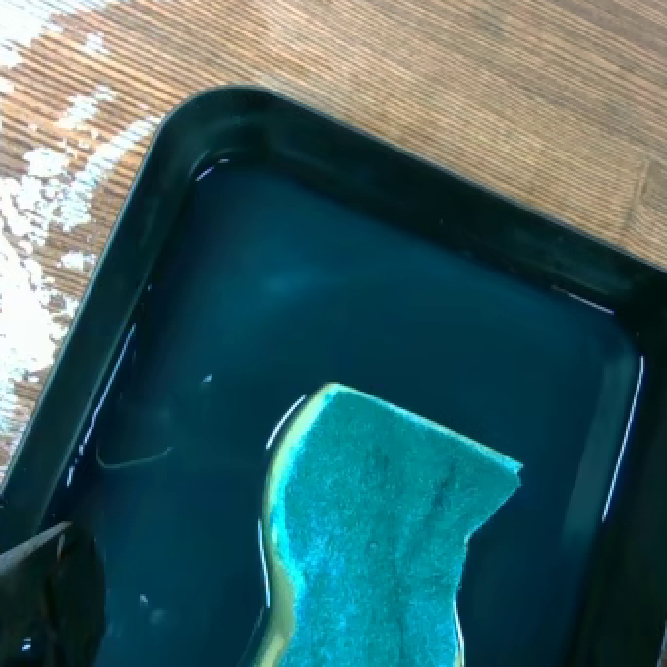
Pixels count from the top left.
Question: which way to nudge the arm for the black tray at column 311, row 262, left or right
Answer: Left

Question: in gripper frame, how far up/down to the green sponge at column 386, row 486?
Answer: Down: 0.048 m

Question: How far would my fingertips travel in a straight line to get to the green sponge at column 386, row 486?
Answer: Roughly 0.088 m

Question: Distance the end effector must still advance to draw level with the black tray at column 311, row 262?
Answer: Roughly 0.131 m

